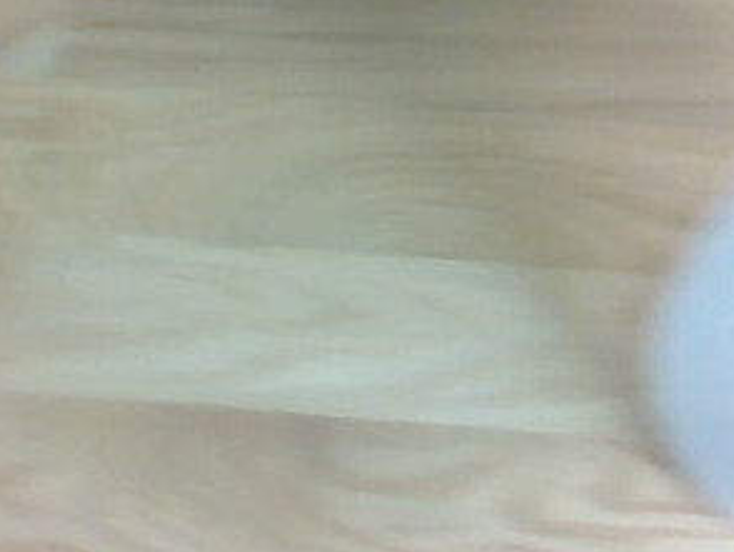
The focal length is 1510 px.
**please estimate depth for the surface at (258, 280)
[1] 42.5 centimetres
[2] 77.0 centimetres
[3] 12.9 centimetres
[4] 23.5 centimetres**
[1] 42.5 centimetres

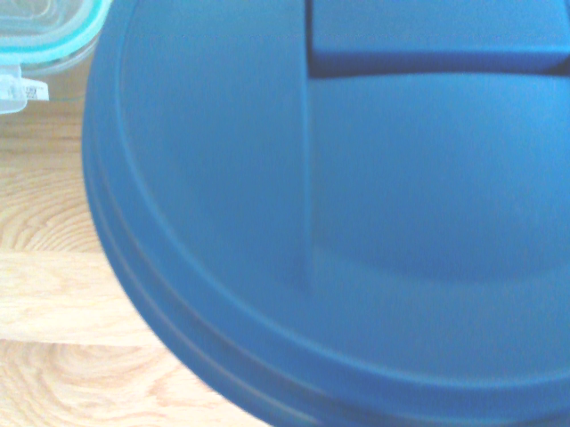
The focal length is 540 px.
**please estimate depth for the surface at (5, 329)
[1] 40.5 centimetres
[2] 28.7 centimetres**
[2] 28.7 centimetres

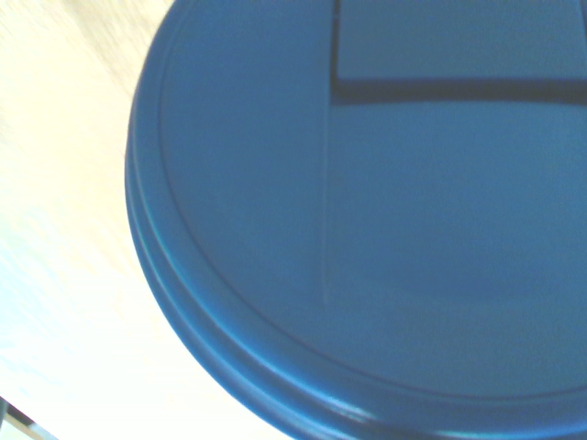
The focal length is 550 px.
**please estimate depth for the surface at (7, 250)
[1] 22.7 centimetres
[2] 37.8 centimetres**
[2] 37.8 centimetres

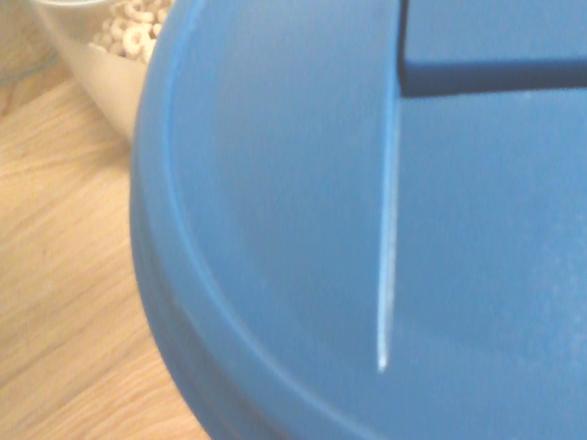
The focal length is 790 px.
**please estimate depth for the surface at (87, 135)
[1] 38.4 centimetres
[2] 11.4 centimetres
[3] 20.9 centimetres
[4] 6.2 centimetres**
[1] 38.4 centimetres

